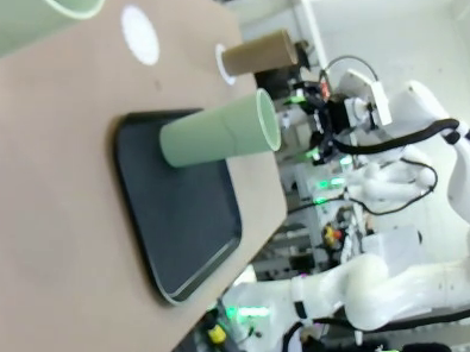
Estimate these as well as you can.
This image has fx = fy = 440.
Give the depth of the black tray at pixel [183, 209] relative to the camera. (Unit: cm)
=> Roughly 65.2 centimeters
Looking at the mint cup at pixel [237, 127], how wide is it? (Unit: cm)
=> Roughly 7.1 centimeters
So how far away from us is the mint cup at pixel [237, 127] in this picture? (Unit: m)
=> Roughly 0.564 meters
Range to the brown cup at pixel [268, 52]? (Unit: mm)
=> Roughly 885 millimeters
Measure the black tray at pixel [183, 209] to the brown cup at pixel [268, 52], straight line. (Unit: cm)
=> Roughly 44.2 centimeters
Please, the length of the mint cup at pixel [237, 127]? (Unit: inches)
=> Roughly 6.8 inches
